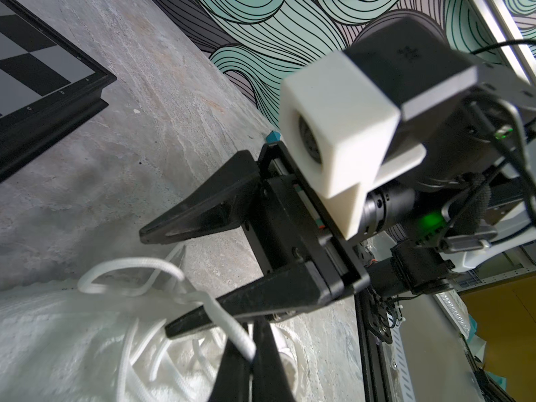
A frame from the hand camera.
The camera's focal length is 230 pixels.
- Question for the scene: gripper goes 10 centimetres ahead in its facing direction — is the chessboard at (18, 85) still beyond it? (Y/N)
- Y
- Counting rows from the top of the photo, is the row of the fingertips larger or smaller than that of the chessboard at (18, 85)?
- larger
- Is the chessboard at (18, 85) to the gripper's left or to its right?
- left
